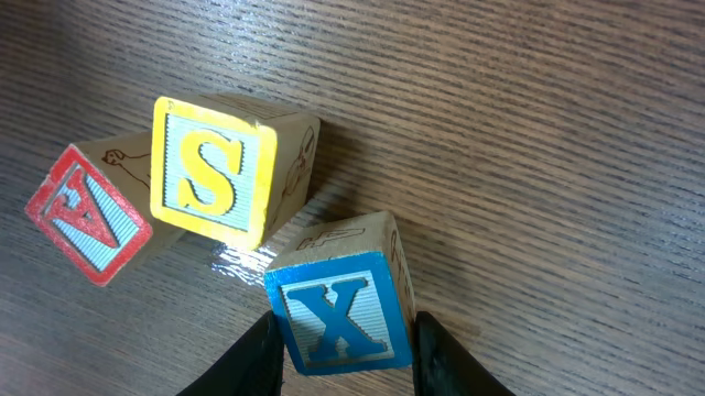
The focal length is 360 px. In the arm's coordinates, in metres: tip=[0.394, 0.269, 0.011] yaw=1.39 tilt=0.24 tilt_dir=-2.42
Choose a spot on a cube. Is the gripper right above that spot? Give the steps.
Cube: at (336, 276)
Going straight down, the gripper lands at: (348, 327)
Offset right in the image ≈ -0.001 m
Offset up in the image ≈ 0.020 m
Image right, in the arm's axes = (cos(yaw), sin(yaw)) = (cos(1.39), sin(1.39)) = (0.180, 0.984)
Image up, in the arm's axes = (-sin(yaw), cos(yaw)) = (-0.984, 0.180)
Move = offset right × image right + offset up × image up = -0.001 × (0.180, 0.984) + 0.020 × (-0.984, 0.180) = (-0.020, 0.003) m
Goal = tip + move = (0.394, 0.269) + (-0.020, 0.003) = (0.374, 0.272) m
Distance to move = √((-0.020)² + 0.003²) = 0.02022 m
Lined up (within 0.02 m)? 0.02022 ≥ 0.02, so no
